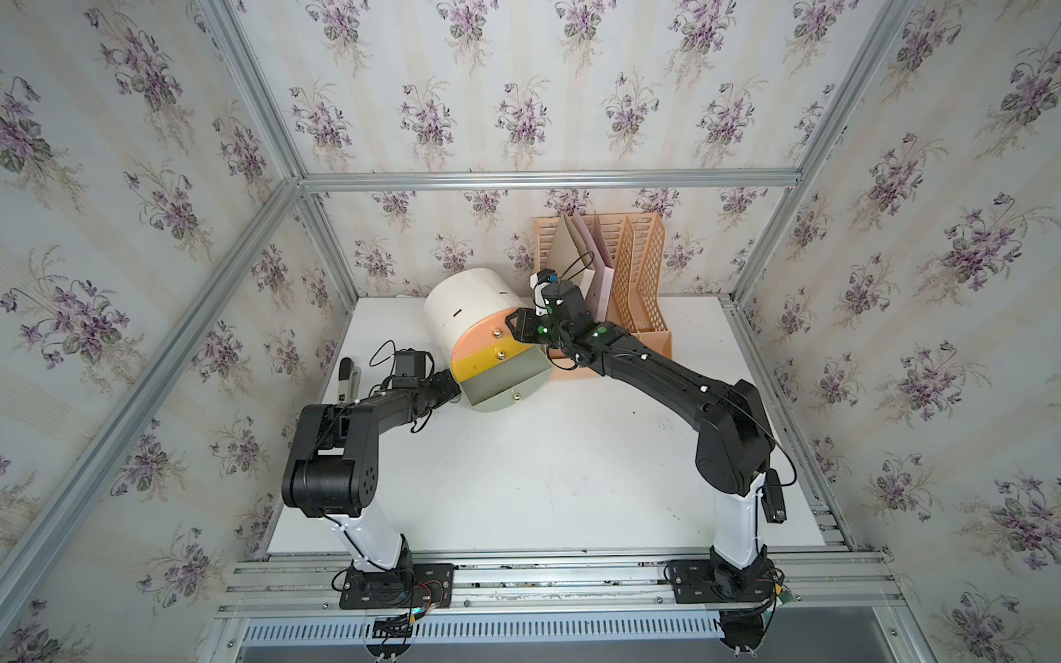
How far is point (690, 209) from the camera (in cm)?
106.8
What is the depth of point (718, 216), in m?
1.081
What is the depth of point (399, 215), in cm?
107.0
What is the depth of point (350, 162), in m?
0.958
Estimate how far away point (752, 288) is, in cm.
121.8
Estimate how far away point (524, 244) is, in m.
1.149
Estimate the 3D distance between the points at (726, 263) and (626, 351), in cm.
76.9
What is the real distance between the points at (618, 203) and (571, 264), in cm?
22.8
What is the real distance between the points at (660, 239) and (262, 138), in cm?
93.2
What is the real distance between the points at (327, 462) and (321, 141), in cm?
76.6
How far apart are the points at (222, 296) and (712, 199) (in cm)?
110.2
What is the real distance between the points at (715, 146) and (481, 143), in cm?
54.6
